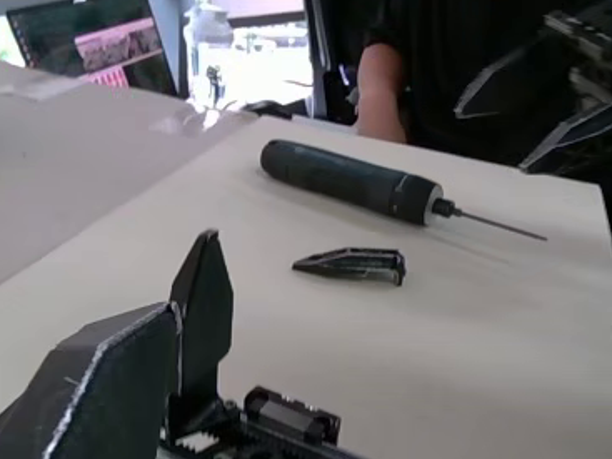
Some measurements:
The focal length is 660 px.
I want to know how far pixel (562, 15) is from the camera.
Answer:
14.2 in
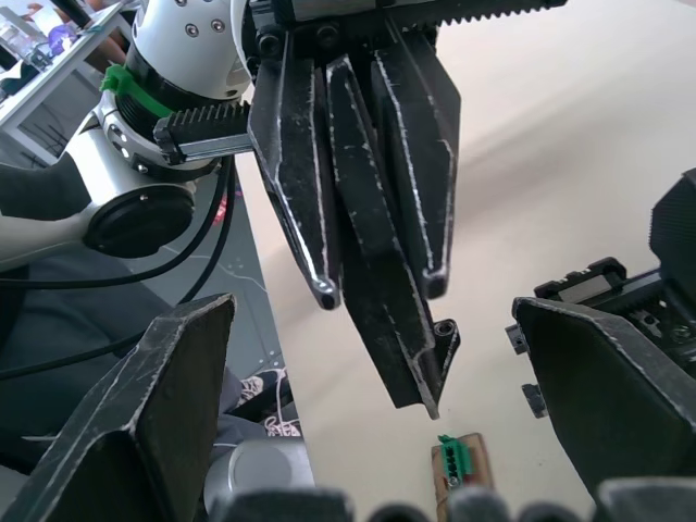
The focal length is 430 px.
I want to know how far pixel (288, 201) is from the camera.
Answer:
2.8 in
